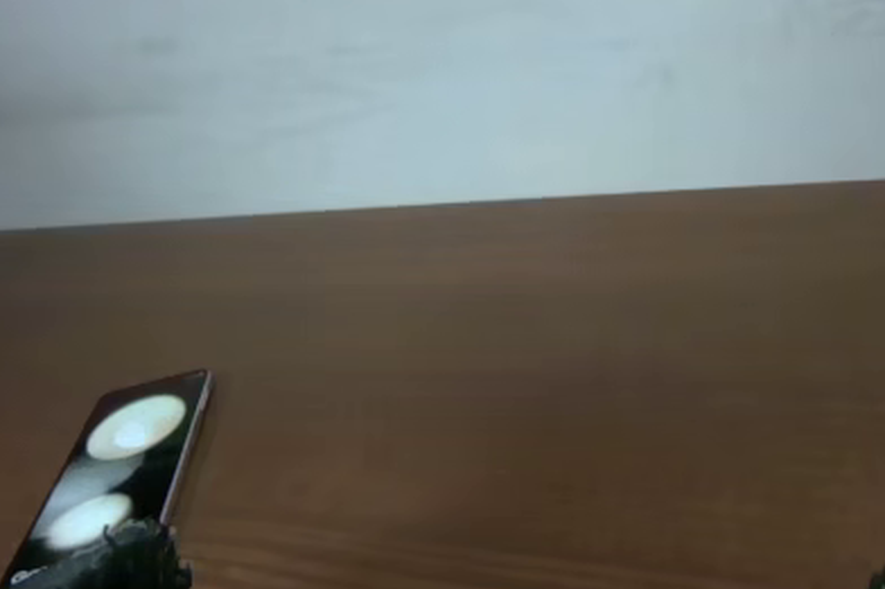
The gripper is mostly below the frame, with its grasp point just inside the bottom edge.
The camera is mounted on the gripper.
I want to know how far the phone near column 118, row 481 is from the camera. (in centimeters) Reply in plain English. That's 38.7 cm.
how much left or right till im lined up with the phone near column 118, row 481
(in centimeters) Reply in plain English. 22.3 cm left, roughly.
